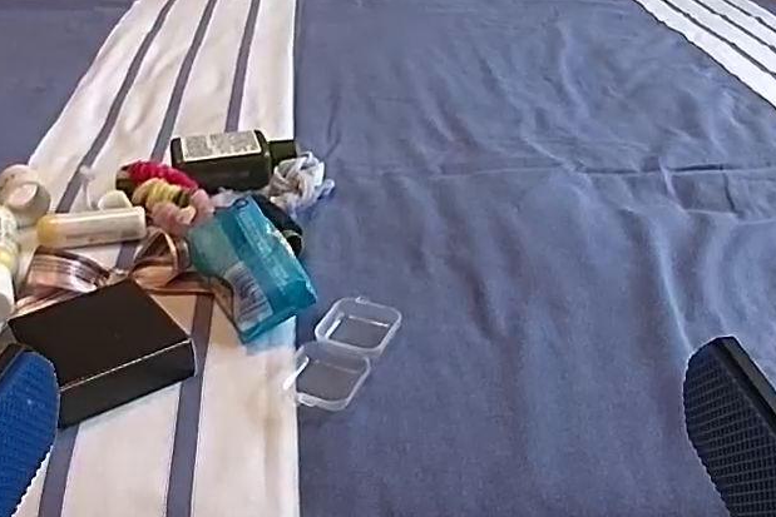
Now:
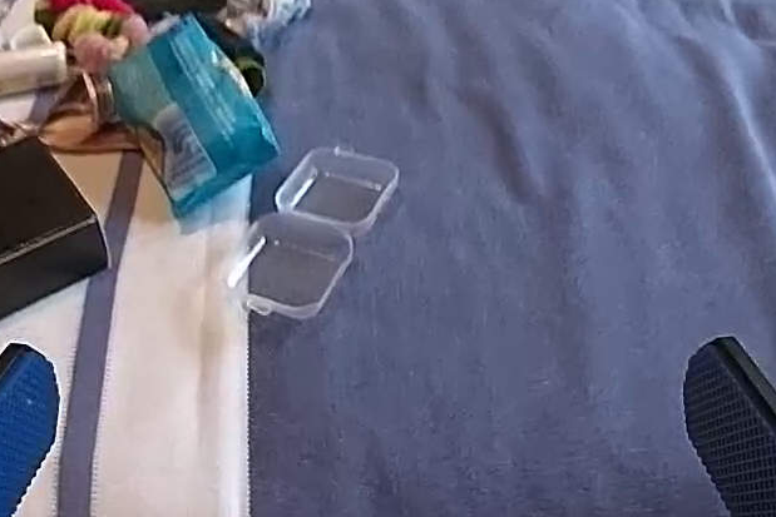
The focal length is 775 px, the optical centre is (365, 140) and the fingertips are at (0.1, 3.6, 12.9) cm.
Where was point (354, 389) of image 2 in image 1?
[370, 455]
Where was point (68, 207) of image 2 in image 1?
[167, 332]
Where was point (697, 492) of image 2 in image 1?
out of view
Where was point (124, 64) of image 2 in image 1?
[198, 229]
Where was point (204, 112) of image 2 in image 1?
[264, 269]
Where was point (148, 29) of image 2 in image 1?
[210, 201]
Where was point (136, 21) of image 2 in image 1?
[200, 195]
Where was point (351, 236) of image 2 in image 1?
[368, 358]
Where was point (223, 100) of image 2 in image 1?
[277, 261]
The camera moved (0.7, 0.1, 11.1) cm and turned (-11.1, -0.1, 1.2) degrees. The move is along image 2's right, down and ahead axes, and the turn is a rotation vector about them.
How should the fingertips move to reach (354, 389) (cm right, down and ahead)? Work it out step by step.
In image 1: (370, 455)
Lens distortion: too large to triangulate
Estimated depth ≈ 20.3 cm
Right of the camera ≈ -0.3 cm
Down from the camera ≈ 6.8 cm
From the fingertips = (right, down, depth) - fingertips = (-0.3, 6.8, 20.3) - (0.1, 3.6, 12.9) = (-0.4, 3.2, 7.4) cm
Would closing now pinch that exact spot? no
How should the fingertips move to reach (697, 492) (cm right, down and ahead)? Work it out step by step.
In image 1: out of view, so can't triangulate
Estimated depth ≈ 17.9 cm
Right of the camera ≈ 8.9 cm
Down from the camera ≈ 9.5 cm
From the fingertips = (right, down, depth) - fingertips = (8.9, 9.5, 17.9) - (0.1, 3.6, 12.9) = (8.8, 5.9, 5.0) cm
Would closing now pinch that exact spot? no
